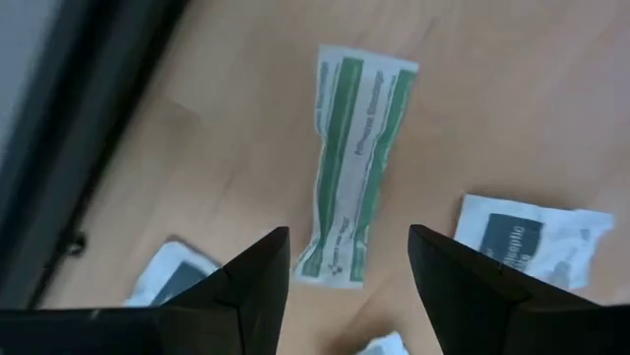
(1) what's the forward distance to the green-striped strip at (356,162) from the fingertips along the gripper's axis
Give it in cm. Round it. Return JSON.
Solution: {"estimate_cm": 1}
